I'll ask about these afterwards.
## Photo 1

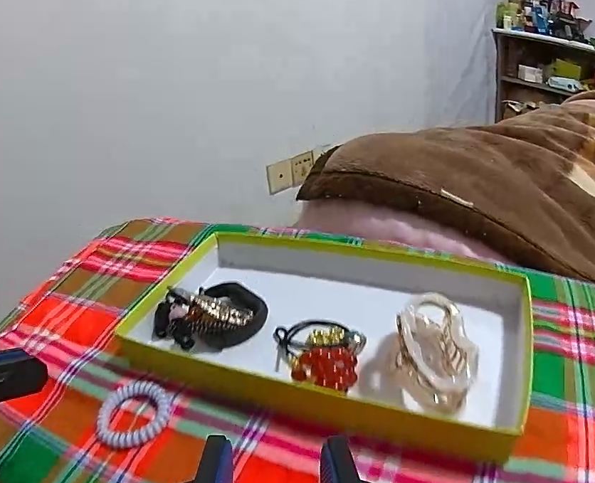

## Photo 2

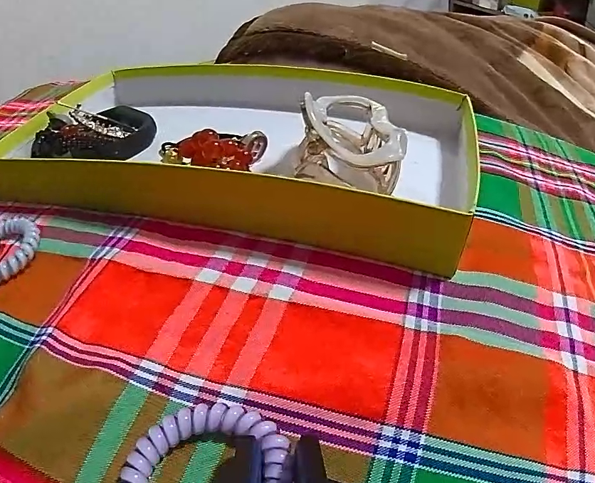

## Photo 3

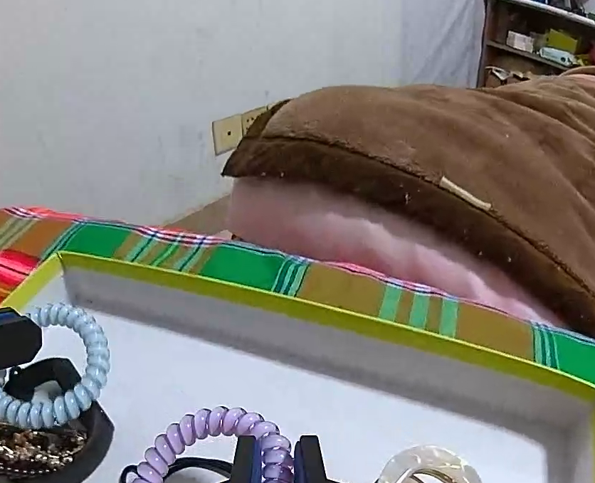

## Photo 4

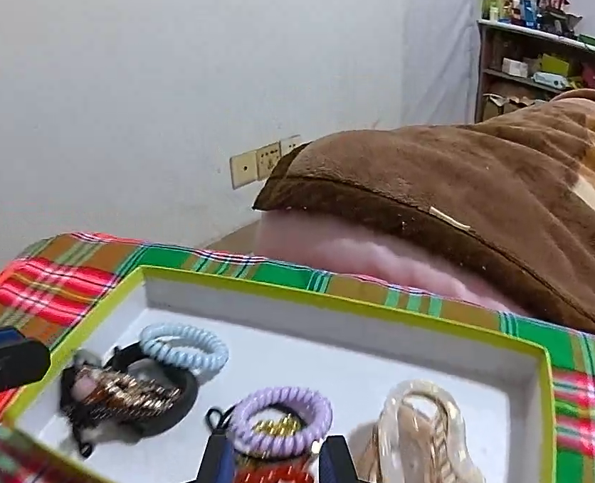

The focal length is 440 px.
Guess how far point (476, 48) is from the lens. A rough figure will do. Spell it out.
seventy-four inches
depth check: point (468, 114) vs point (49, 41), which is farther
point (468, 114)
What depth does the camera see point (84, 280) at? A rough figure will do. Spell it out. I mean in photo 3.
nine inches
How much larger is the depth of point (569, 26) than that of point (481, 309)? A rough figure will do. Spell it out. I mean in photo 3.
fifty-four inches
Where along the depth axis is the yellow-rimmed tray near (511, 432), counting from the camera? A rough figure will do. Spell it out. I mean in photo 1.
seven inches
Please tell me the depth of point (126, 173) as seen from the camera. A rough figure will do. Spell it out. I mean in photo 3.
thirty-six inches
